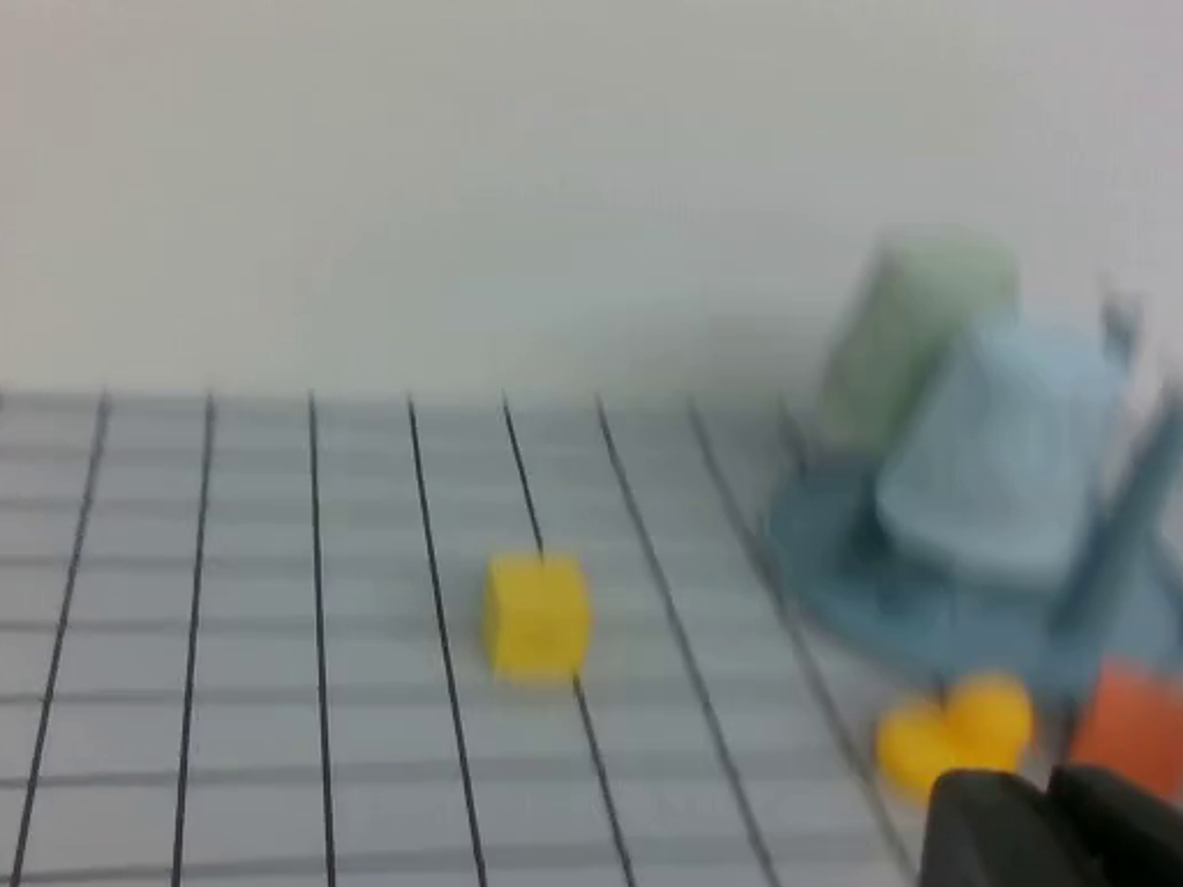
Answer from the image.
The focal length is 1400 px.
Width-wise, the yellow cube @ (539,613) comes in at 0.041 m.
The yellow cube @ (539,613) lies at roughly 0.527 m from the camera.
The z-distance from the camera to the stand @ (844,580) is 0.633 m.
